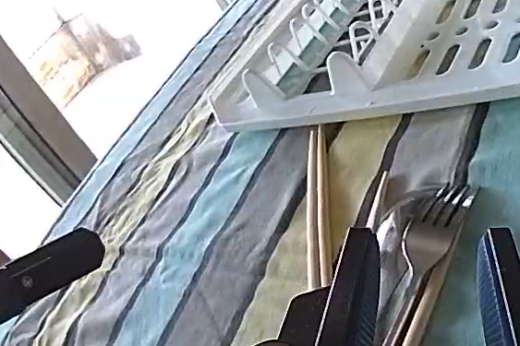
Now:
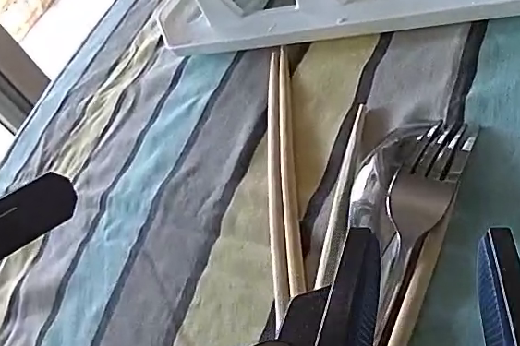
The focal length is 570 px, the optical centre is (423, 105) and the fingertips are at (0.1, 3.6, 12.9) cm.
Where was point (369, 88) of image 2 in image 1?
[392, 158]
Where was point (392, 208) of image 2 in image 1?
[406, 250]
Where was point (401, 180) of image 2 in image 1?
[414, 228]
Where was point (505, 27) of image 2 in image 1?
[503, 107]
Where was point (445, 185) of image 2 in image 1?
[449, 231]
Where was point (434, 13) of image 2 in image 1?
[446, 97]
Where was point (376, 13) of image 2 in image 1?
[398, 97]
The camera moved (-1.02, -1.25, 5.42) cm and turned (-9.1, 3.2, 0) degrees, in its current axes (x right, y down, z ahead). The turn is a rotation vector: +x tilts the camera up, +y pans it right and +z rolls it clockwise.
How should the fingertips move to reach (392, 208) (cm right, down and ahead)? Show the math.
Same point in image 1: (406, 250)
Lens distortion: small
Without the rotation = (406, 250) rotated by (9.1, -3.2, 0) degrees = (375, 157)
Parallax in y = 157 − 208 = -51 px
Pixels from centre = 157 − 105 = 52 px
Depth = (focal length × move down − pixels from centre × move ahead) ÷ parallax = (570 × (-1.25) − 52 × 5.42) ÷ (-51) = (-712.5 − 281.84) ÷ (-51) = -994.34 ÷ (-51) = 19.5 cm
Right of the camera = (x − centre x) × depth ÷ focal length = (392 − 423) × 19.5 ÷ 570 = -1.1 cm
Down from the camera = (y − centre y) × depth ÷ focal length = (208 − 105) × 19.5 ÷ 570 = 3.5 cm
Offset = (right, down, depth) − fingertips = (-1.1, 3.5, 19.5) − (0.1, 3.6, 12.9) = (-1.2, -0.1, 6.6) cm
Between the fingers? no
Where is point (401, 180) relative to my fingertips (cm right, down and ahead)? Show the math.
Same point in image 1: (414, 228)
Lens distortion: small
Without the rotation = (414, 228) rotated by (9.1, -3.2, 0) degrees = (383, 136)
Parallax in y = 136 − 180 = -44 px
Pixels from centre = 136 − 105 = 31 px
Depth = (focal length × move down − pixels from centre × move ahead) ÷ parallax = (570 × (-1.25) − 31 × 5.42) ÷ (-44) = (-712.5 − 168.02) ÷ (-44) = -880.52 ÷ (-44) = 20.0 cm
Right of the camera = (x − centre x) × depth ÷ focal length = (401 − 423) × 20.0 ÷ 570 = -0.8 cm
Down from the camera = (y − centre y) × depth ÷ focal length = (180 − 105) × 20.0 ÷ 570 = 2.6 cm
Offset = (right, down, depth) − fingertips = (-0.8, 2.6, 20.0) − (0.1, 3.6, 12.9) = (-0.9, -1.0, 7.1) cm
Between the fingers? no
